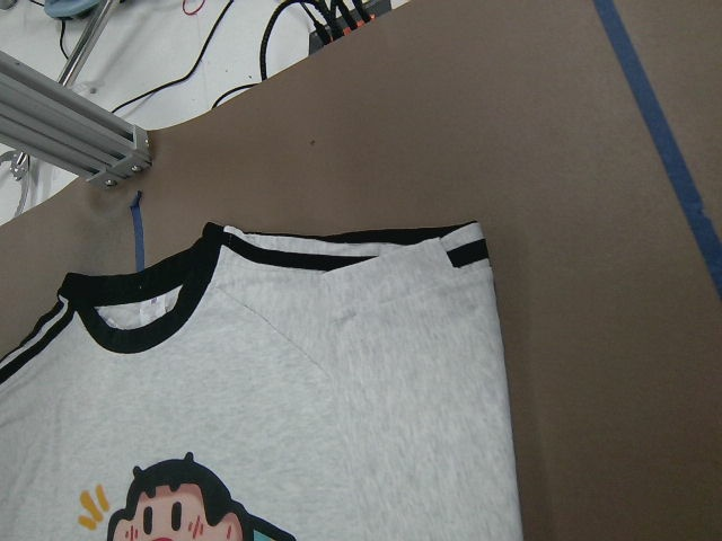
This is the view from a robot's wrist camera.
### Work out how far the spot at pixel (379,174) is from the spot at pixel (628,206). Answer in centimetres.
Roughly 16.2 centimetres

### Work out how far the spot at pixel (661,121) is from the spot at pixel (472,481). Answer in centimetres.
Roughly 23.2 centimetres

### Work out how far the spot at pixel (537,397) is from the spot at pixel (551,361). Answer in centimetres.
Roughly 2.2 centimetres

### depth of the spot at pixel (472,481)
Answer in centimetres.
Roughly 29.4 centimetres

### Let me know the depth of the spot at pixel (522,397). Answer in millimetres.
Roughly 297 millimetres

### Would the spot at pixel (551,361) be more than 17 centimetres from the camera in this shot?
Yes

